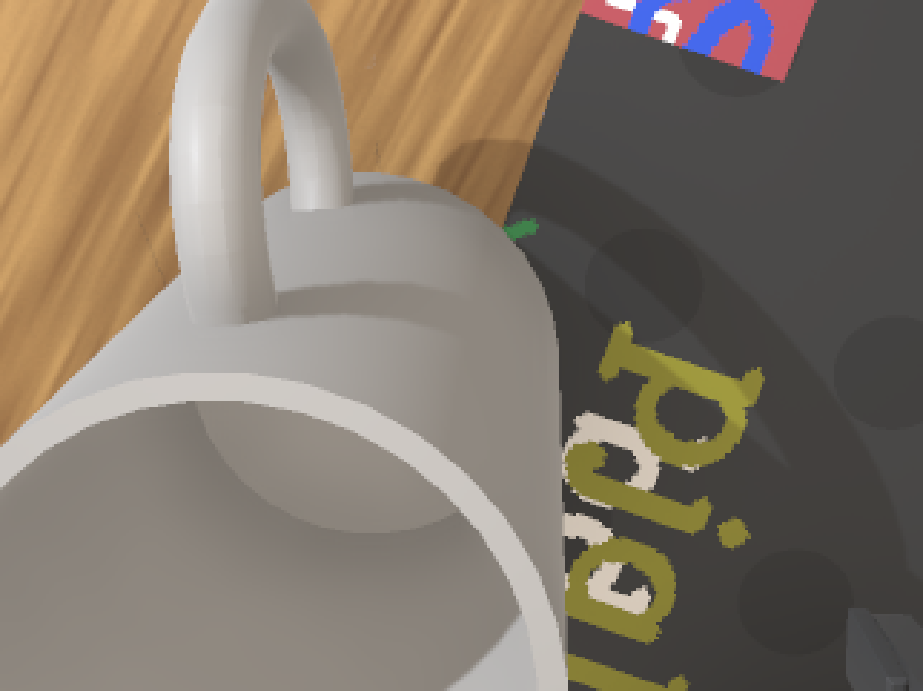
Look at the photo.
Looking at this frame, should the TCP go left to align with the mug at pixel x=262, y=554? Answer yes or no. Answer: Yes.
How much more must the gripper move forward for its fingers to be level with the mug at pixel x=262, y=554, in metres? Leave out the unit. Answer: 0.094
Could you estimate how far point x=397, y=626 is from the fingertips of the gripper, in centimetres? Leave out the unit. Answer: 8.3
